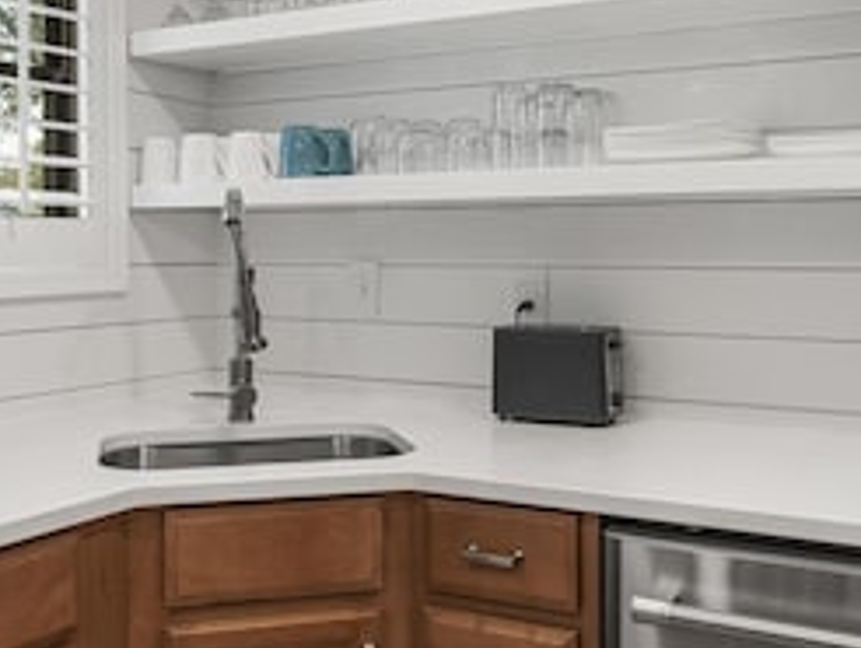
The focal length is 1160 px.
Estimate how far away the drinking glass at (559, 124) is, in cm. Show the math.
Endpoints: (556, 83), (556, 166)
Physical size ≈ 16.2 cm
Size in the image = 166 - 83 = 83 px
Depth = focal length × physical size / size in the image = 1160 × 16.2 / 83 = 226.4 cm
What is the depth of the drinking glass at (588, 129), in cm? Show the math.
Endpoints: (593, 87), (581, 163)
Physical size ≈ 15.1 cm
Size in the image = √((593 - 581)² + (163 - 87)²) = 77 px
Depth = focal length × physical size / size in the image = 1160 × 15.1 / 77 = 227.5 cm
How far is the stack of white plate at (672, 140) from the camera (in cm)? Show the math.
Endpoints: (602, 145), (763, 139)
Physical size ≈ 28.2 cm
Size in the image = √((763 - 602)² + (145 - 139)²) = 161 px
Depth = focal length × physical size / size in the image = 1160 × 28.2 / 161 = 203.2 cm
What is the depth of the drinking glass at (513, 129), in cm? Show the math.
Endpoints: (509, 83), (511, 167)
Physical size ≈ 16.7 cm
Size in the image = √((511 - 509)² + (167 - 83)²) = 84 px
Depth = focal length × physical size / size in the image = 1160 × 16.7 / 84 = 230.6 cm
